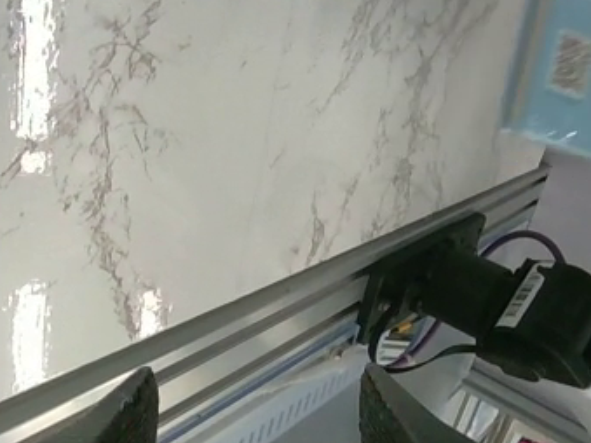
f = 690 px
At what distance from the camera does the point at <74, 333> appear?
Roughly 27.1 cm
What is the depth value of the point at <218, 13>?
Roughly 27.0 cm
Which sits further from the lens, the point at <459, 60> or the point at <110, 375>?
The point at <459, 60>
Relative to the camera, is the point at <47, 255> farther off than the point at <403, 109>?
No
